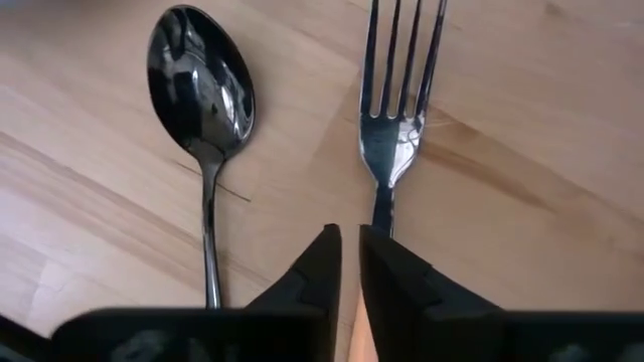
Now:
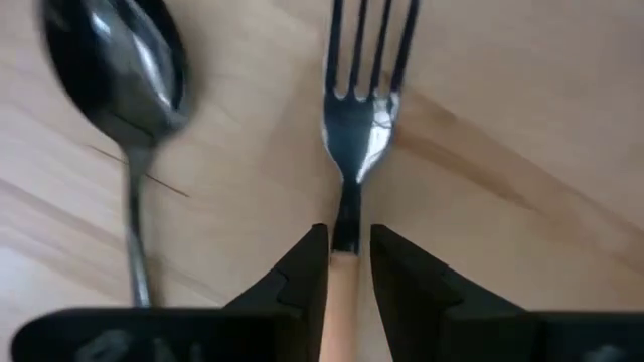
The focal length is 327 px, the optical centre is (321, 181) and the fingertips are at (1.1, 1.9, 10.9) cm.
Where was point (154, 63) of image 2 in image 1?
[228, 97]
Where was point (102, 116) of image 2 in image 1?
[187, 138]
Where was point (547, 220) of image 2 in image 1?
[560, 218]
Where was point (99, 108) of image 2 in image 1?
[185, 132]
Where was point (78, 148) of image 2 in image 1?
[167, 164]
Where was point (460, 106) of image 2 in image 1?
[479, 120]
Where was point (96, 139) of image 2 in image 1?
[180, 157]
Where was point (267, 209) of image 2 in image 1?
[315, 211]
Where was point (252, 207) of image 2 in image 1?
[302, 210]
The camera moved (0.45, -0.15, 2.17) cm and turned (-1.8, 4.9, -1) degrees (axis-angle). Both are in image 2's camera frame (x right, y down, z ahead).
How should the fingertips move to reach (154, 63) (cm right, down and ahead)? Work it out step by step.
Same point in image 1: (228, 97)
Lens distortion: small
Corrected for the turn = (228, 97) rotated by (1.8, -4.9, 1) degrees = (198, 81)
Shift in x = 198 − 154 = 44 px
Pixels from centre = 198 − 321 = -123 px
Depth = (focal length × move right − pixels from centre × move ahead) / shift = (327 × 0.45 − (-123) × 2.17) / 44 = (147.15 − (-266.91)) / 44 = 414.06 / 44 = 9.4 cm
Right of the camera = (x − centre x) × depth / focal length = (154 − 321) × 9.4 / 327 = -4.8 cm
Down from the camera = (y − centre y) × depth / focal length = (63 − 181) × 9.4 / 327 = -3.4 cm
From the fingertips = (right, down, depth) − fingertips = (-4.8, -3.4, 9.4) − (1.1, 1.9, 10.9) = (-5.9, -5.3, -1.5) cm
If I closed now, would that point be between the fingertips? no
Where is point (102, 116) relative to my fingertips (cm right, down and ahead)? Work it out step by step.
Same point in image 1: (187, 138)
Lens distortion: small
Corrected for the turn = (187, 138) rotated by (1.8, -4.9, 1) degrees = (153, 123)
Shift in x = 153 − 102 = 51 px
Pixels from centre = 153 − 321 = -168 px
Depth = (focal length × move right − pixels from centre × move ahead) / shift = (327 × 0.45 − (-168) × 2.17) / 51 = (147.15 − (-364.56)) / 51 = 511.71 / 51 = 10.0 cm
Right of the camera = (x − centre x) × depth / focal length = (102 − 321) × 10.0 / 327 = -6.7 cm
Down from the camera = (y − centre y) × depth / focal length = (116 − 181) × 10.0 / 327 = -2.0 cm
From the fingertips = (right, down, depth) − fingertips = (-6.7, -2.0, 10.0) − (1.1, 1.9, 10.9) = (-7.8, -3.9, -0.9) cm
If I closed now, would that point be between the fingertips? no
